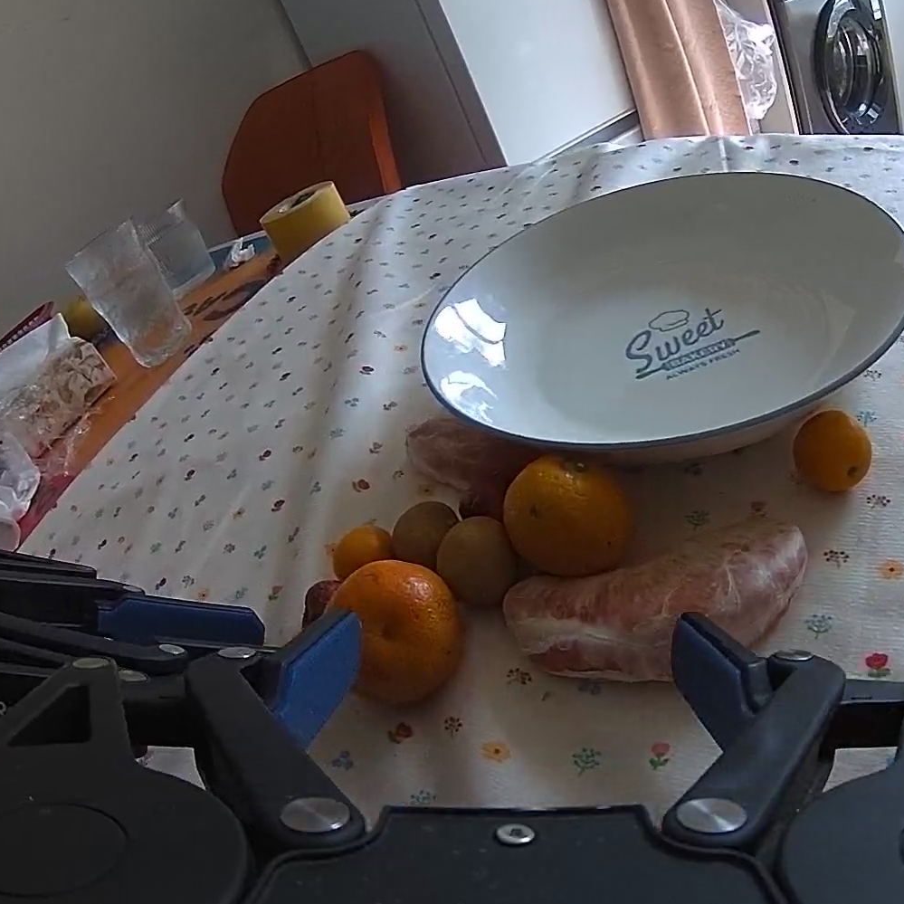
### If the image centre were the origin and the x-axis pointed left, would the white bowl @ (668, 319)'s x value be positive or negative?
negative

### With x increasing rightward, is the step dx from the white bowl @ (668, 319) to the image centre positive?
no

